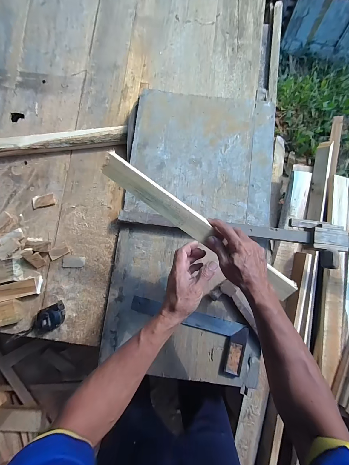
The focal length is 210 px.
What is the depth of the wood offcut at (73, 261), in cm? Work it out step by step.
Opposite edges: (62, 261), (85, 262)
Physical span ≈ 6.4 cm
Span in the image = √((85 − 62)² + (262 − 261)²) = 23 px
Depth = focal length × physical span ÷ span in the image = 210 × 6.4 ÷ 23 = 58.4 cm
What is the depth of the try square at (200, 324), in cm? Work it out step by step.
Opposite edges: (134, 296), (241, 368)
Physical span ≈ 32.9 cm
Span in the image = √((241 − 134)² + (368 − 296)²) = 129 px
Depth = focal length × physical span ÷ span in the image = 210 × 32.9 ÷ 129 = 53.6 cm
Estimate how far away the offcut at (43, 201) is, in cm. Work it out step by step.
Opposite edges: (31, 203), (55, 198)
Physical span ≈ 6.8 cm
Span in the image = √((55 − 31)² + (203 − 198)²) = 25 px
Depth = focal length × physical span ÷ span in the image = 210 × 6.8 ÷ 25 = 57.1 cm
